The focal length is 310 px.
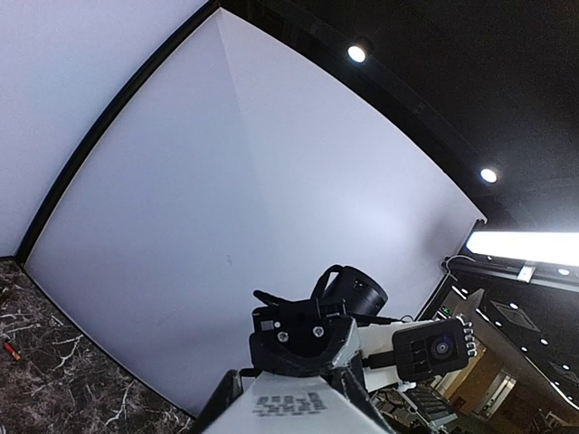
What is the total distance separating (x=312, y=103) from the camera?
0.770 m

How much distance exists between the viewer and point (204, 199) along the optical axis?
2.463ft

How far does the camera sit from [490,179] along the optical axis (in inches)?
91.75

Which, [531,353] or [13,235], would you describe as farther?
[531,353]

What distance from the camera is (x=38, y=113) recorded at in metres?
0.498

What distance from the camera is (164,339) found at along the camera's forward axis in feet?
2.399

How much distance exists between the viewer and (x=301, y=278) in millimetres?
760

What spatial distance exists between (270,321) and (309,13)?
299.0 cm

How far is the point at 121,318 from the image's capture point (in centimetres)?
72.4

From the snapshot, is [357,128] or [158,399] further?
[357,128]

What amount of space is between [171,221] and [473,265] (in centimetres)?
75.3

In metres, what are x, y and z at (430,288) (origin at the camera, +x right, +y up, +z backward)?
(0.411, -0.196, -0.779)

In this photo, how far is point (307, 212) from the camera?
765 millimetres

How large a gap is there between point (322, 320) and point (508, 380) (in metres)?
6.682

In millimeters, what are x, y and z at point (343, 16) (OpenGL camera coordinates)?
(546, 1787, -2321)

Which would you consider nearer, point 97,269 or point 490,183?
point 97,269

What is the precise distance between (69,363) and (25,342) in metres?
0.108

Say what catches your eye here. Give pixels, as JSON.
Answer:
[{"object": "remote control", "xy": [291, 408]}]
